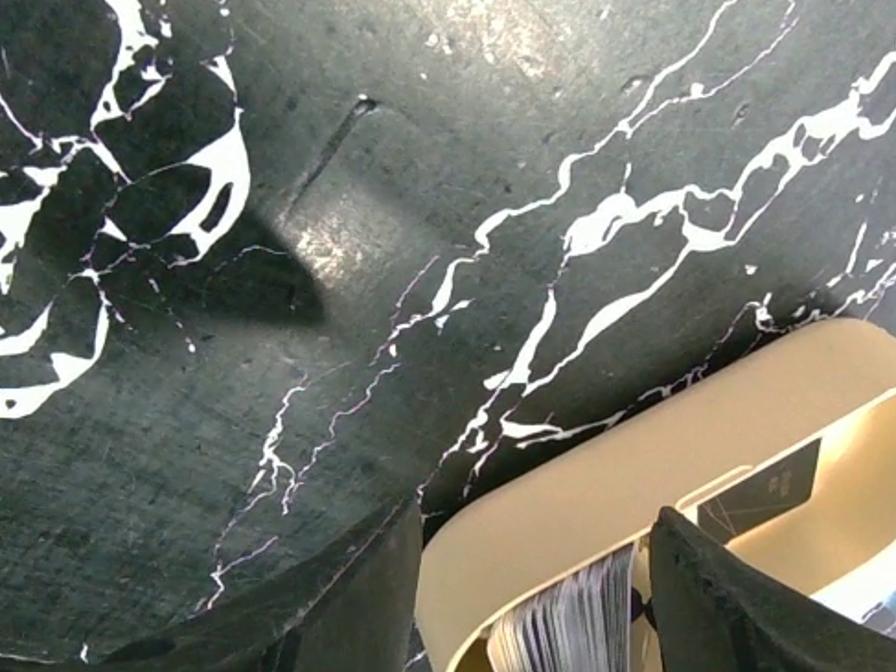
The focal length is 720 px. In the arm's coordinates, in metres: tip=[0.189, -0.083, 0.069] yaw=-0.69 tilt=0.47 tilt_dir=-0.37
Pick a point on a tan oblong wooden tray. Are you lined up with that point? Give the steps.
Tan oblong wooden tray: at (838, 382)
Going straight down, the gripper lands at: (441, 365)
Gap right in the image ≈ 0.106 m
Gap up in the image ≈ -0.017 m
Image right, in the arm's axes = (cos(yaw), sin(yaw)) = (cos(-0.69), sin(-0.69)) = (0.771, -0.637)
Image up, in the arm's axes = (-sin(yaw), cos(yaw)) = (0.637, 0.771)
Move = gap right × image right + gap up × image up = 0.106 × (0.771, -0.637) + (-0.017) × (0.637, 0.771) = (0.071, -0.081) m
Target = tip + move = (0.189, -0.083) + (0.071, -0.081) = (0.260, -0.164) m
Length of the move = √(0.071² + (-0.081)²) = 0.108 m
Lined up (within 0.02 m)? 0.108 ≥ 0.02, so no
